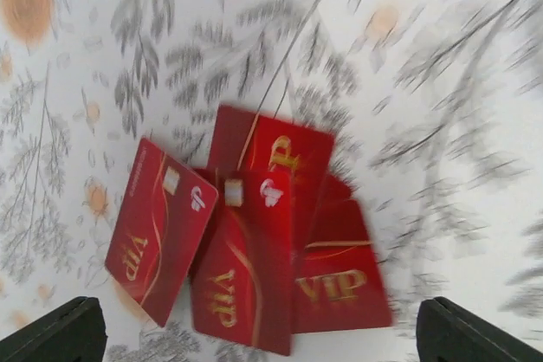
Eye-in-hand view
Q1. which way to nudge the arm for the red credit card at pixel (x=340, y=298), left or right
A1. right

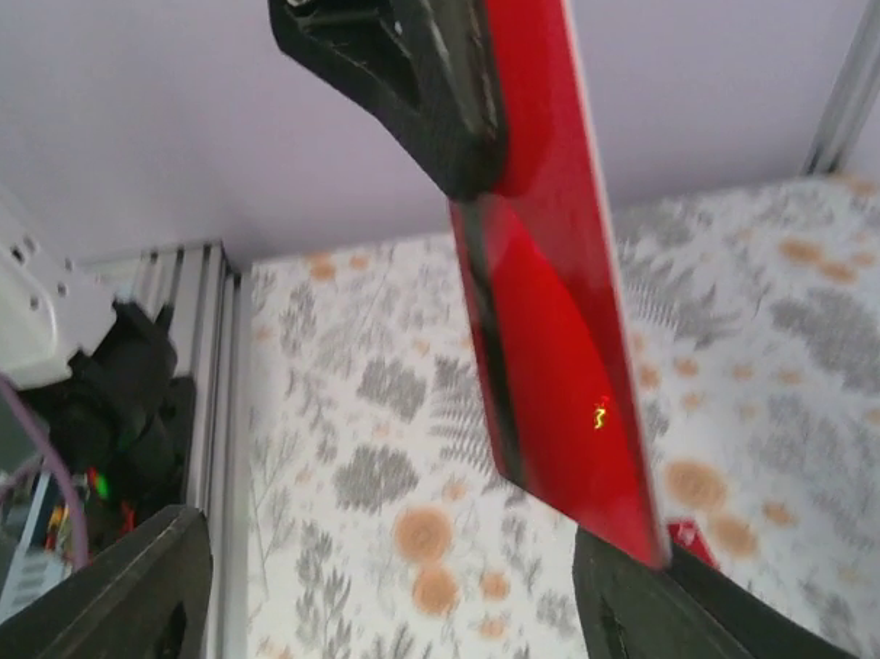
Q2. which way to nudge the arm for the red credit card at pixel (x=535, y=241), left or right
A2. right

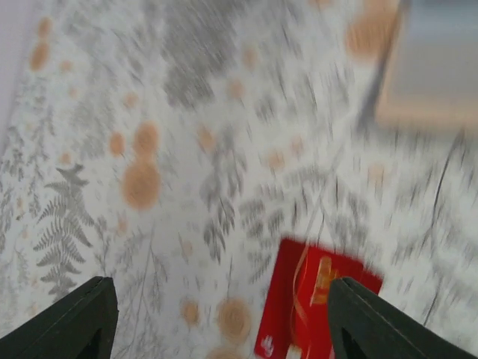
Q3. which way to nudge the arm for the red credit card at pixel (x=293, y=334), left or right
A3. right

